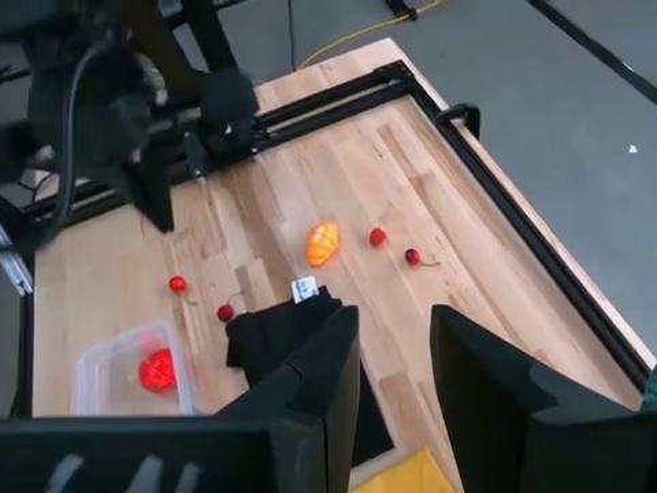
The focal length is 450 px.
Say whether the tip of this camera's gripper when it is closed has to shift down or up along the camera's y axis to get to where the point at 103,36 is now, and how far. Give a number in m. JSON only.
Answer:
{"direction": "up", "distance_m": 0.142}

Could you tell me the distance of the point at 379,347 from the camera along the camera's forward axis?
1.911ft

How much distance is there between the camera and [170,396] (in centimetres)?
59.6

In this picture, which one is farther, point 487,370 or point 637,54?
point 637,54

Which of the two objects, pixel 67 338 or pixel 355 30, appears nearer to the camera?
pixel 67 338

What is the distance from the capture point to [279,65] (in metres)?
2.33

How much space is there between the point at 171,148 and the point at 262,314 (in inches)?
13.24

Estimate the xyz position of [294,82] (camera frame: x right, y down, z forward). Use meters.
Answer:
(-0.066, -0.329, 0.900)

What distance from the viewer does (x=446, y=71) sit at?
6.917ft

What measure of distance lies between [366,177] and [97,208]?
0.47 meters

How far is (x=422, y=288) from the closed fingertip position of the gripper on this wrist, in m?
0.52

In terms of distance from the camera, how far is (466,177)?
704 mm

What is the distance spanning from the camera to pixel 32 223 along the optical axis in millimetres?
792

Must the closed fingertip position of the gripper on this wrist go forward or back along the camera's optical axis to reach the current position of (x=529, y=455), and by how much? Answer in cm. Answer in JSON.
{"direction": "back", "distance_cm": 5.2}

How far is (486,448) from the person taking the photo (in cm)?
7.0

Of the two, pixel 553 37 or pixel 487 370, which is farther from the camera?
pixel 553 37

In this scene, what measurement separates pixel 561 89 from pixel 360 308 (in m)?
1.83

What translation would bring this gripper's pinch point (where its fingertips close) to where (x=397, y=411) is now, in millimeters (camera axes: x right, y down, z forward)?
(67, 182, 427)

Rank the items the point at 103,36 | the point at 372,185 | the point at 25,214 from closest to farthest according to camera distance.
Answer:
the point at 103,36 < the point at 372,185 < the point at 25,214

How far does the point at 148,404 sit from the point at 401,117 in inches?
24.12

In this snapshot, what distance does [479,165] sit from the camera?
702 mm

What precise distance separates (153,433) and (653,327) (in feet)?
5.47

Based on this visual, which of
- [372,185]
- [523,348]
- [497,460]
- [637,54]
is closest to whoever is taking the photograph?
[497,460]

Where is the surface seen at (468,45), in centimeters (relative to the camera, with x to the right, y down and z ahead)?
(70.6, -100.8, 218.7)

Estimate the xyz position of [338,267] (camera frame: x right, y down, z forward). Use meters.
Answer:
(0.016, 0.031, 0.659)

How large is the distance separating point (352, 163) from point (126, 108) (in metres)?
0.51

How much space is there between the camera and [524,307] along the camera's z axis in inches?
22.54
